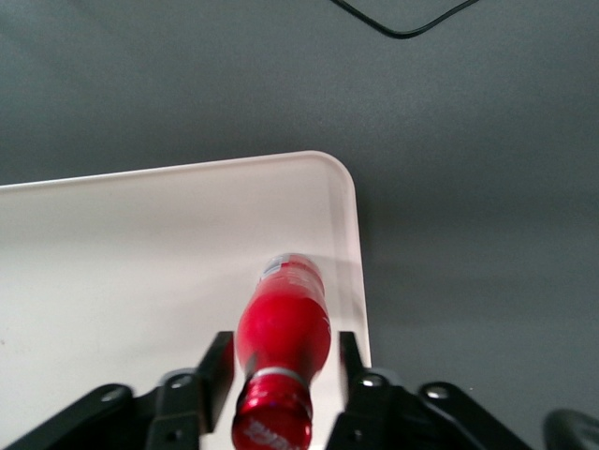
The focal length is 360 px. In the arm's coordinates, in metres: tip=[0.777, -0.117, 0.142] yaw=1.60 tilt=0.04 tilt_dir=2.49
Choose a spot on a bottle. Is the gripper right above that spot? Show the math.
Bottle: pixel (284, 330)
Spot straight below the gripper: (281, 349)
Offset right in the picture ≈ 0.001 m
Offset up in the picture ≈ 0.008 m
Picture right, in the arm's axes = (cos(yaw), sin(yaw)) = (cos(1.60), sin(1.60)) = (-0.029, 1.000)
Picture up, in the arm's axes = (-sin(yaw), cos(yaw)) = (-1.000, -0.029)
Move = offset right × picture right + offset up × picture up = 0.001 × (-0.029, 1.000) + 0.008 × (-1.000, -0.029) = (-0.008, 0.001) m
Target = tip + move = (0.777, -0.117) + (-0.008, 0.001) = (0.769, -0.116) m
Length of the move = √((-0.008)² + 0.001²) = 0.008 m
Lined up (within 0.02 m)? 0.008 < 0.02, so yes
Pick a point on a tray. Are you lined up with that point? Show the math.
Tray: pixel (125, 267)
Spot straight below the gripper: (281, 349)
Offset right in the picture ≈ -0.131 m
Offset up in the picture ≈ 0.010 m
Picture right, in the arm's axes = (cos(yaw), sin(yaw)) = (cos(1.60), sin(1.60)) = (-0.029, 1.000)
Picture up, in the arm's axes = (-sin(yaw), cos(yaw)) = (-1.000, -0.029)
Move = offset right × picture right + offset up × picture up = -0.131 × (-0.029, 1.000) + 0.010 × (-1.000, -0.029) = (-0.006, -0.131) m
Target = tip + move = (0.777, -0.117) + (-0.006, -0.131) = (0.771, -0.248) m
Length of the move = √((-0.006)² + (-0.131)²) = 0.131 m
Lined up (within 0.02 m)? 0.131 ≥ 0.02, so no
